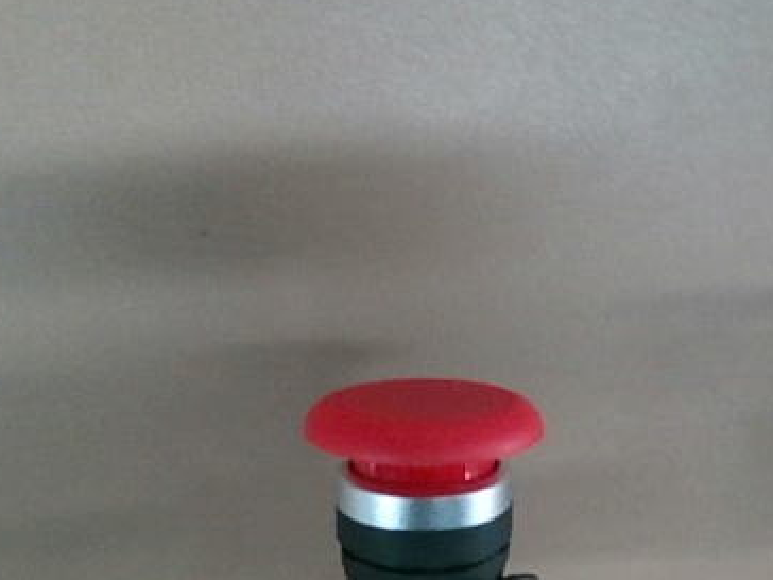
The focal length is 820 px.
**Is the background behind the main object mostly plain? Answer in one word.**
Yes

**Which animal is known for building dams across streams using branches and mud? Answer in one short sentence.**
The beaver is known for building dams.

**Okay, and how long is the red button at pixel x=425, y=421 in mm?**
37

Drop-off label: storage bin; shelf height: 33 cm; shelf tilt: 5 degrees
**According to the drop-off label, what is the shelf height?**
The shelf height is 33 cm.

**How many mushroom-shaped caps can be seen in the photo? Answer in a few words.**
Just one

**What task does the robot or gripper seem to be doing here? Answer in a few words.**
Probably pressing a button

